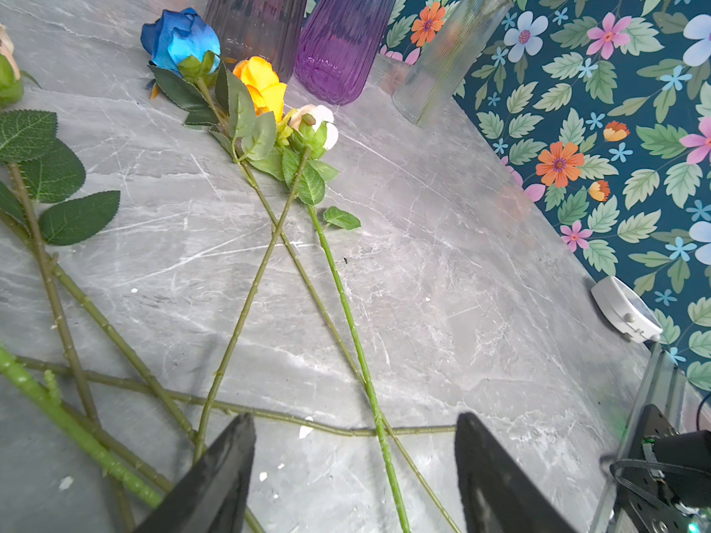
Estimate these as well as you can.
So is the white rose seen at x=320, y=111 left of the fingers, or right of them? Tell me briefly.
My answer: left.
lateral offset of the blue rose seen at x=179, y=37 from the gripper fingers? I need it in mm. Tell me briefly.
From here, 146 mm to the left.
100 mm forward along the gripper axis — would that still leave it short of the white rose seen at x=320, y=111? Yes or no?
Yes.
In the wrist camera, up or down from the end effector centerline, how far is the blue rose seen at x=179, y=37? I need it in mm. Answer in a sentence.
Jog 115 mm up.
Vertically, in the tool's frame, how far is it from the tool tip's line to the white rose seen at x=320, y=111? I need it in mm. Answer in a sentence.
Move 56 mm up.
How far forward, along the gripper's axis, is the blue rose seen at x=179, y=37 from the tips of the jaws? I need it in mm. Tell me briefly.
About 259 mm, forward only.
